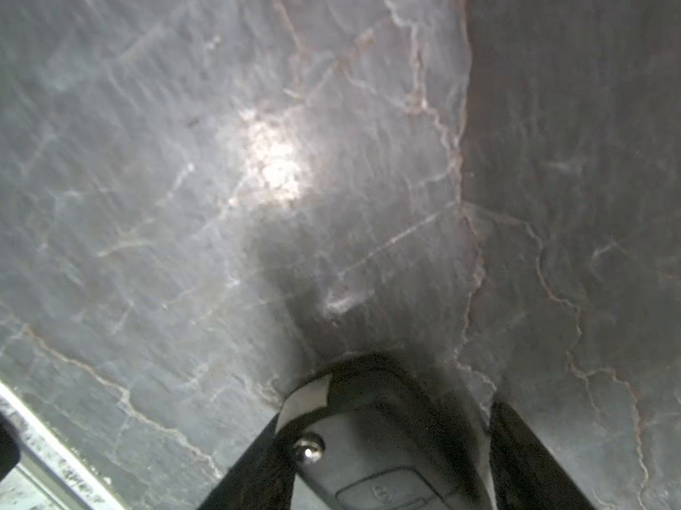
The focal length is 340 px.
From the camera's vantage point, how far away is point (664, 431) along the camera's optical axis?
0.280 feet

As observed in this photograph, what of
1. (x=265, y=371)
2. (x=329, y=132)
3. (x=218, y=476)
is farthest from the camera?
(x=218, y=476)

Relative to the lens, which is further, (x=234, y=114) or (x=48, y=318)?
(x=48, y=318)

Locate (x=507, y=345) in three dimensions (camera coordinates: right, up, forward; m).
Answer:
(0.041, -0.021, 0.080)

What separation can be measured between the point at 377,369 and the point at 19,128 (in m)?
0.084

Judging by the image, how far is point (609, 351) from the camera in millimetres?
77

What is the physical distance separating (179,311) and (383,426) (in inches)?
2.08

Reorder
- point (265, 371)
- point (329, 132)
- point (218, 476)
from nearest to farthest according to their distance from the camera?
point (329, 132), point (265, 371), point (218, 476)

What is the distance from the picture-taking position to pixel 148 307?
0.088m

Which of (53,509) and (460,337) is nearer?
(460,337)

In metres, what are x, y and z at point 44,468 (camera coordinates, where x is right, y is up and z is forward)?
(-0.085, -0.059, 0.120)

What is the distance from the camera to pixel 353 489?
0.085 meters

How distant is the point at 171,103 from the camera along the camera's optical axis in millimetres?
67

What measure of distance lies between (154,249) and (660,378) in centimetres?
12.5

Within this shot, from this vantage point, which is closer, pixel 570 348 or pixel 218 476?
pixel 570 348

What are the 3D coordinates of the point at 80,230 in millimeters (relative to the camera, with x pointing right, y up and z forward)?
(-53, 5, 81)

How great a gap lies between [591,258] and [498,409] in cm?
4.5

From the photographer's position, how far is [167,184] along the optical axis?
0.243 ft

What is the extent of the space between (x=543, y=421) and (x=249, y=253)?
3.44 inches

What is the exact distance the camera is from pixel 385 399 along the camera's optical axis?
0.254 ft

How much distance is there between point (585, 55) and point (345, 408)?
80 mm

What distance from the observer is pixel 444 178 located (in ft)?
0.213

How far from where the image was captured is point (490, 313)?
0.252 feet
